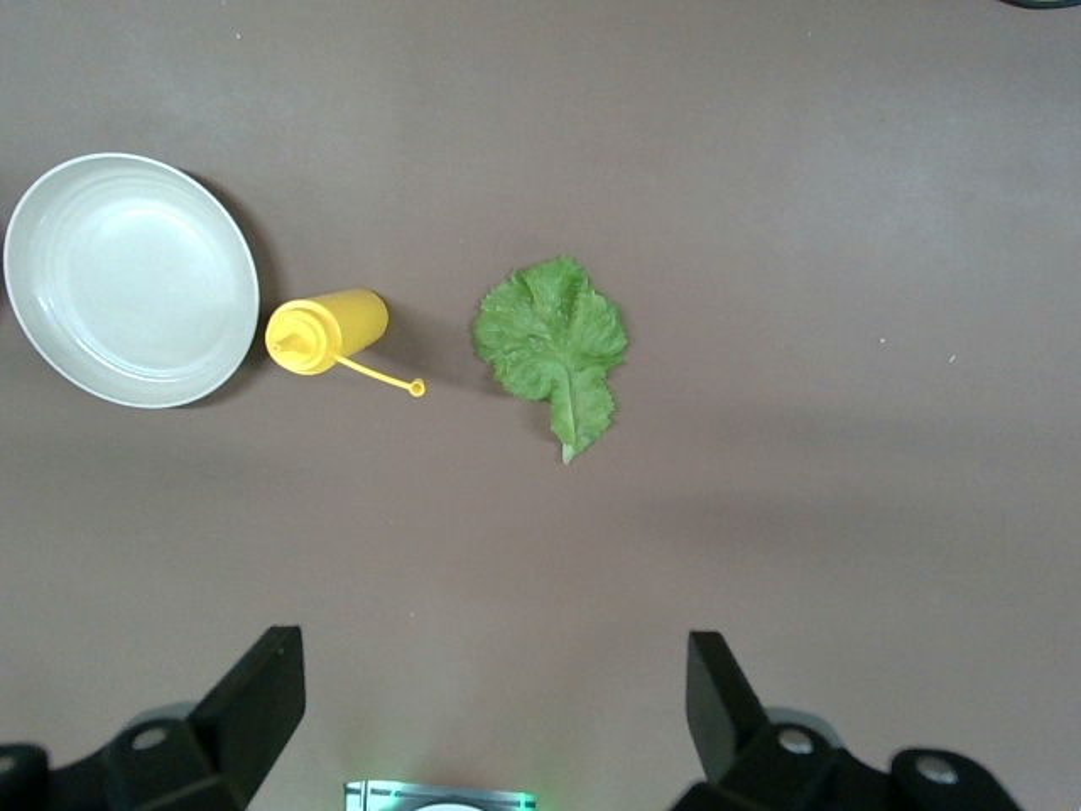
<question>How far is the green lettuce leaf near column 553, row 338 from the yellow squeeze bottle near column 330, row 330? A rough figure will do.</question>
<answer>19 centimetres or so.</answer>
<question>Tell me the width of the green lettuce leaf in the real world. A rough figure will do.</question>
<answer>Around 14 centimetres, I'd say.</answer>
<question>Which one's further back, the yellow squeeze bottle or the beige plate?</question>
<answer>My answer is the beige plate.</answer>
